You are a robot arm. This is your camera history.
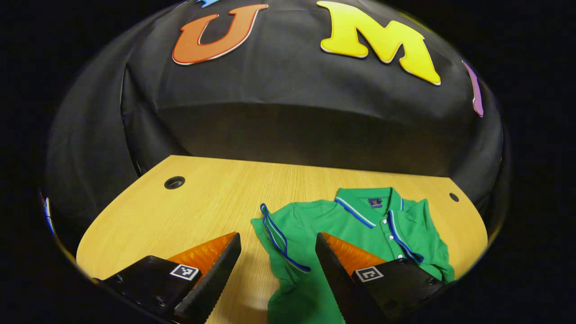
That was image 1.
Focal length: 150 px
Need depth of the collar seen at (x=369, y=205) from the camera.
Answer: About 243mm
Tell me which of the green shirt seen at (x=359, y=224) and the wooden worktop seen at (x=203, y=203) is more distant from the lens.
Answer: The wooden worktop
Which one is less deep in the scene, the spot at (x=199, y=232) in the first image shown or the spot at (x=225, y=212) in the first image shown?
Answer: The spot at (x=199, y=232) in the first image shown
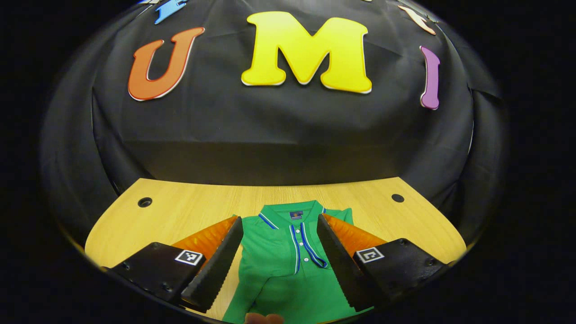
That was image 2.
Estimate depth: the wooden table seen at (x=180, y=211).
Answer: About 300mm
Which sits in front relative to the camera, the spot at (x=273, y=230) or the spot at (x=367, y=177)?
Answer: The spot at (x=273, y=230)
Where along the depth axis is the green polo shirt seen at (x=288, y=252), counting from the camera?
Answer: About 235mm
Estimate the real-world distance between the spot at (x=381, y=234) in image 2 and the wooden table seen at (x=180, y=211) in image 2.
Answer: About 531mm
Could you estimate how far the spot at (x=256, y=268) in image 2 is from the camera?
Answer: About 198mm
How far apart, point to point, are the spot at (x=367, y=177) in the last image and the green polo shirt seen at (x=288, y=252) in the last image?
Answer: About 377mm
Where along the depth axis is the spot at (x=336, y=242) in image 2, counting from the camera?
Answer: About 88mm
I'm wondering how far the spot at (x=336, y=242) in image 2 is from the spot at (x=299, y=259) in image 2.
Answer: About 190mm
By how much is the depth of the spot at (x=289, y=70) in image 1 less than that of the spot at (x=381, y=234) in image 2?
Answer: 49mm
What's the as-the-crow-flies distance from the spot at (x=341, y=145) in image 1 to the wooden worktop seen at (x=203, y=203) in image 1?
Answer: About 324mm
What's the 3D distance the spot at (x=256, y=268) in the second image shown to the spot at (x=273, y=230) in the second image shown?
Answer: About 107mm
